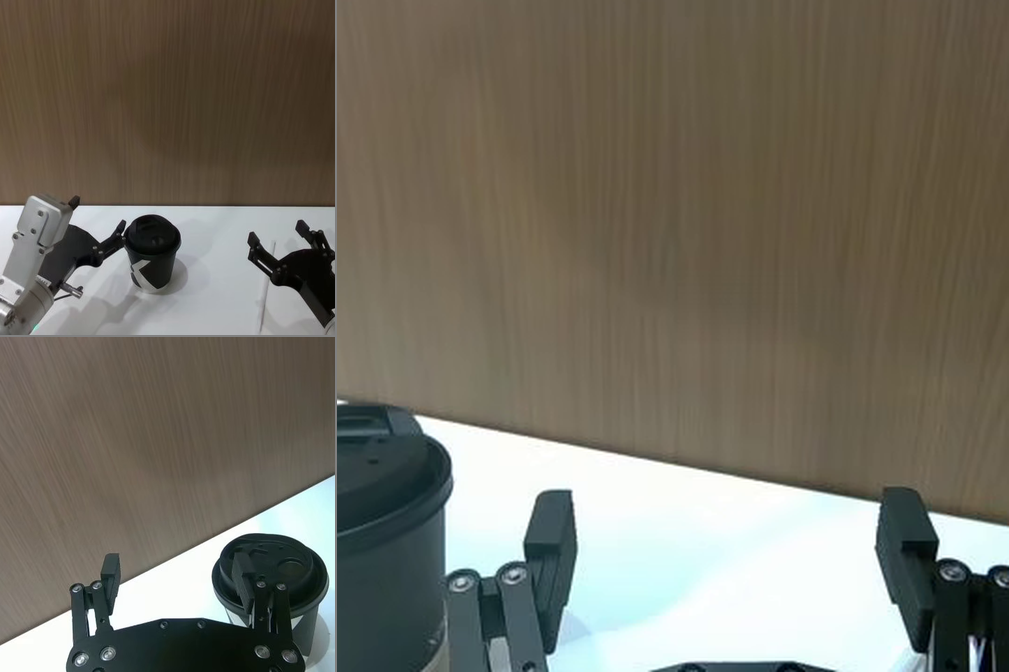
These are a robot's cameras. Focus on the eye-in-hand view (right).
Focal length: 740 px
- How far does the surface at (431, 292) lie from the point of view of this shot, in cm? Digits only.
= 51
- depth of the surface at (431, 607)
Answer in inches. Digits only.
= 12
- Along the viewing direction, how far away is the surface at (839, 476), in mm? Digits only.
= 449
